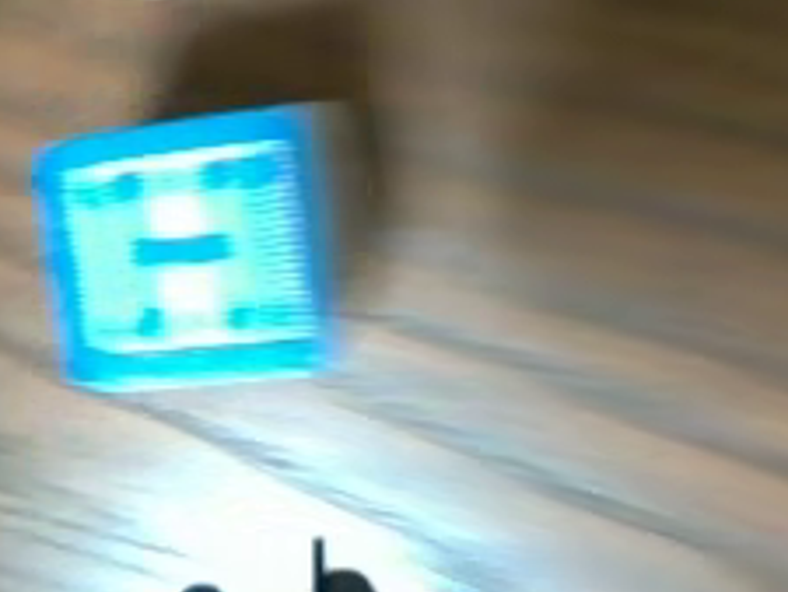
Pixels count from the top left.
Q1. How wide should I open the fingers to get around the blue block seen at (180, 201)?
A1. The blue block seen at (180, 201) measures 33 mm across.

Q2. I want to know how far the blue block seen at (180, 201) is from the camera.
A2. The z-distance from the camera to the blue block seen at (180, 201) is 127 mm.

